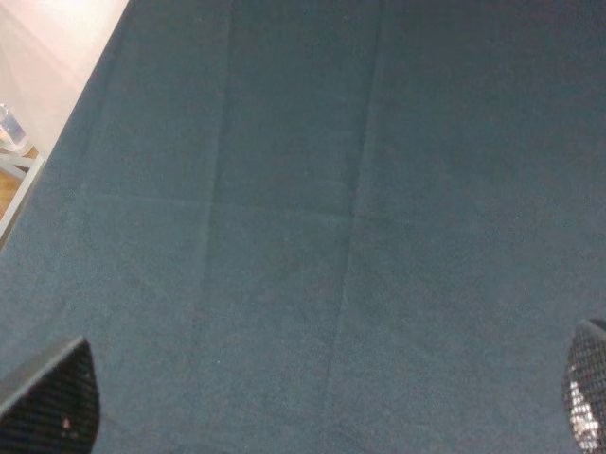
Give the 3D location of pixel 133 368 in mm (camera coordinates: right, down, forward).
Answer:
(-102, 87, 351)

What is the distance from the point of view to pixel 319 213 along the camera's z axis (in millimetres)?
406

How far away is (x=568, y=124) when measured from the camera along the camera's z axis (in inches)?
17.45

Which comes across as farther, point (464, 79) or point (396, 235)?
point (464, 79)

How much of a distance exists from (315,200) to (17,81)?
0.538 m

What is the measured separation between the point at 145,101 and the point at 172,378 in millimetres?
227

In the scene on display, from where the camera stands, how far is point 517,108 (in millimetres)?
452

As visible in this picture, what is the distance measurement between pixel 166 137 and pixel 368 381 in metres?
0.237

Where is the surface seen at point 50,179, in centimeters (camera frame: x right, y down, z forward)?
(-18.4, -3.3, 42.4)

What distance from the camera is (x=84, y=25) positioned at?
69.2 cm

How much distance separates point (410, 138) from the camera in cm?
43.8

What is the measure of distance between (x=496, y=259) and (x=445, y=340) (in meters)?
0.069

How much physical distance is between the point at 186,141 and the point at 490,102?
0.783ft

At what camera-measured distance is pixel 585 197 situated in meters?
0.409

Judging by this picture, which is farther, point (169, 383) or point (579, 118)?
point (579, 118)

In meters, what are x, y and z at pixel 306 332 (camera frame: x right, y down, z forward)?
(0.003, 0.068, 0.361)

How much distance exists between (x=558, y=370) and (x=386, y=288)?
0.111 meters

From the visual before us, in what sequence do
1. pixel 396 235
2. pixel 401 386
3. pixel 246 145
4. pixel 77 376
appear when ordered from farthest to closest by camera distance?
pixel 246 145 → pixel 396 235 → pixel 401 386 → pixel 77 376

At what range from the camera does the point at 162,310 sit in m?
0.370

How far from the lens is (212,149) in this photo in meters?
0.436

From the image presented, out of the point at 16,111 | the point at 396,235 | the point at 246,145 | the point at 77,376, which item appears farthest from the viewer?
the point at 16,111

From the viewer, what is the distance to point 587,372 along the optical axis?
0.104 metres

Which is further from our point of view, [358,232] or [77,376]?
[358,232]
